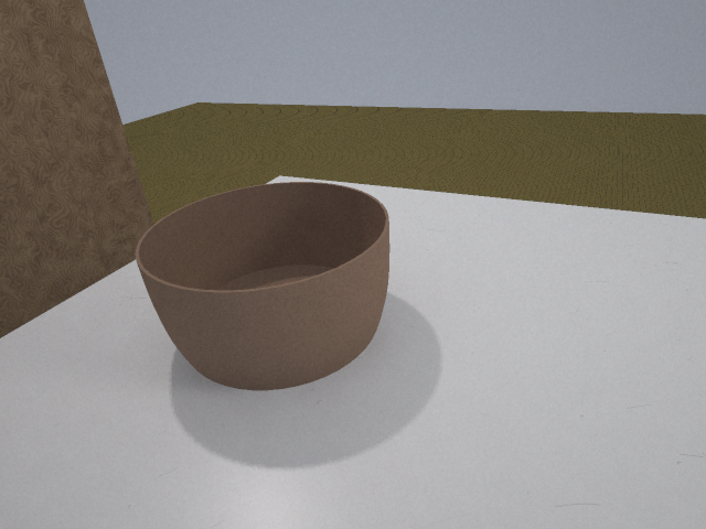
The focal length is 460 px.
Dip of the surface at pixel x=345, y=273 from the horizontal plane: 90 deg
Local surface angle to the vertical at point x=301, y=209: 2 deg
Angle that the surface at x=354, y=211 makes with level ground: 89 deg
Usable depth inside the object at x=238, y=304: 0.074 m
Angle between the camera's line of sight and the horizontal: 30 deg
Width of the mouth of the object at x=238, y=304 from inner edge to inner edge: 0.163 m
